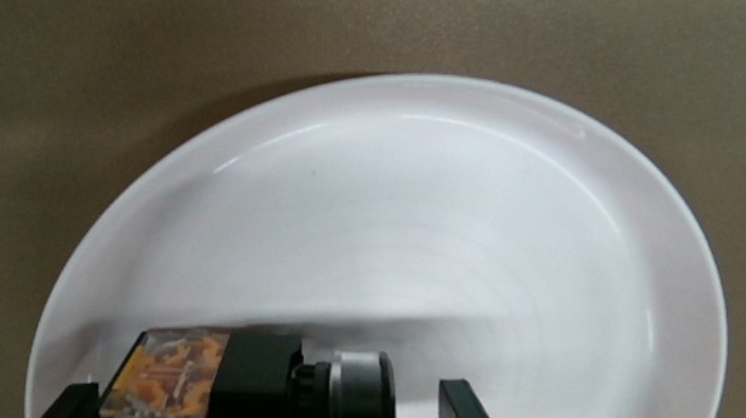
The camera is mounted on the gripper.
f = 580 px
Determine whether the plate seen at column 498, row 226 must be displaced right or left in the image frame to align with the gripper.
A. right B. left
B

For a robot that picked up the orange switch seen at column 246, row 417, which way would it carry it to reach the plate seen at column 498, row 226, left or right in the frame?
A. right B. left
A

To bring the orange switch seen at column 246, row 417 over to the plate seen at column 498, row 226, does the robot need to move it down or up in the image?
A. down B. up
B

